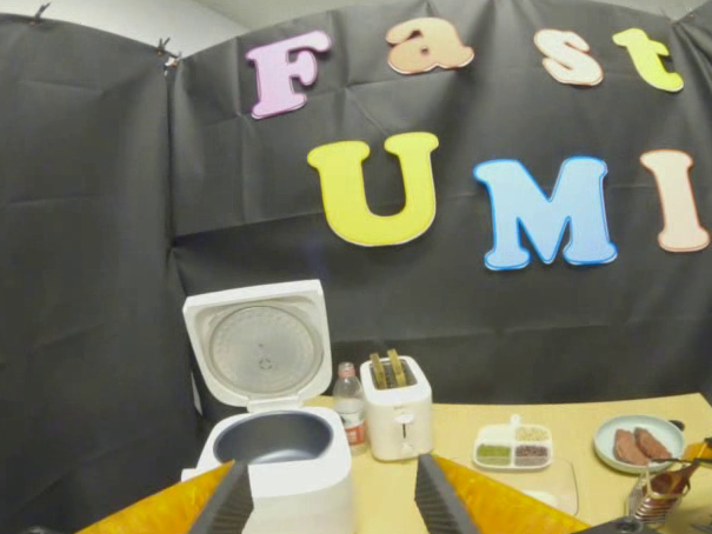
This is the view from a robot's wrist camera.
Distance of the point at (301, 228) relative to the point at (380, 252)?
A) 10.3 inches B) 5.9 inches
A)
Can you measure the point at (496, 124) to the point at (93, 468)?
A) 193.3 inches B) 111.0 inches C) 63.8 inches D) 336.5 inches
C)
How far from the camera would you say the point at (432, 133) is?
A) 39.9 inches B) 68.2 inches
A)
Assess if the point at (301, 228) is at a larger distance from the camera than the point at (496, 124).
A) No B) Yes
B)
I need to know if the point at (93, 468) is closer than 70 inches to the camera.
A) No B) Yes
B)
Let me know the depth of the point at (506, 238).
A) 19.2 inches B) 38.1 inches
B)
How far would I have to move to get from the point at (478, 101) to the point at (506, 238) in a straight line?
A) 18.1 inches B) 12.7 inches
A)
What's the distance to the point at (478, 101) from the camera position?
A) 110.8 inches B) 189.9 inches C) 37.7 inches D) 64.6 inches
C)
